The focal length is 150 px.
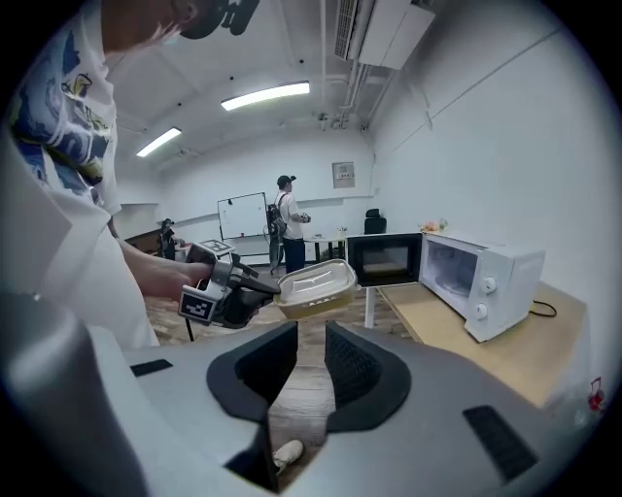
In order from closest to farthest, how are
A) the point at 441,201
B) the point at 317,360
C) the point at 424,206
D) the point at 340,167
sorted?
1. the point at 317,360
2. the point at 441,201
3. the point at 424,206
4. the point at 340,167

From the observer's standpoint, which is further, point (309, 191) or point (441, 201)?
point (309, 191)

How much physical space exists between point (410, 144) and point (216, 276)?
2369mm

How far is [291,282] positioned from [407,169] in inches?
88.29

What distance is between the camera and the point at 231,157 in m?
2.72

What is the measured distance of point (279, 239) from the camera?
79.69 inches

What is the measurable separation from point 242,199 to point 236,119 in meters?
1.61

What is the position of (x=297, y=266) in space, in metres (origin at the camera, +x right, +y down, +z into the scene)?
(-0.194, 0.258, 2.079)

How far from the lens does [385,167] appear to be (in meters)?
2.29

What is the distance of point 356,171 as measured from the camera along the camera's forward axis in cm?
276.7

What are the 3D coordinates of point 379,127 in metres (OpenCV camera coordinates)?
(1.266, -2.256, 2.130)

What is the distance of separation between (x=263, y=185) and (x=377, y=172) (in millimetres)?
2359

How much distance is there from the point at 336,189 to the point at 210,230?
9.892 ft

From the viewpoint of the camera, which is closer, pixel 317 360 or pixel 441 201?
pixel 317 360

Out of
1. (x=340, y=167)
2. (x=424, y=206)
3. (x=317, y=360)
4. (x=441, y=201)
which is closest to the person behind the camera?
(x=317, y=360)

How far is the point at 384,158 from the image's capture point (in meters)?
2.25

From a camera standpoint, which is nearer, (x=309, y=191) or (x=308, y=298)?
(x=308, y=298)

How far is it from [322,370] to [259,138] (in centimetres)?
389.3

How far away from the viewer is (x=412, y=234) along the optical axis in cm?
55.4

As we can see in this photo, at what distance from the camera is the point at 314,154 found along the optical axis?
2710 millimetres

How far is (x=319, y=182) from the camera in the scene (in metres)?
2.83

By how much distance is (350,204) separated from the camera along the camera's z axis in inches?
115.20

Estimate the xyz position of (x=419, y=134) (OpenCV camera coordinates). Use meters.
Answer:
(1.278, -1.355, 1.239)
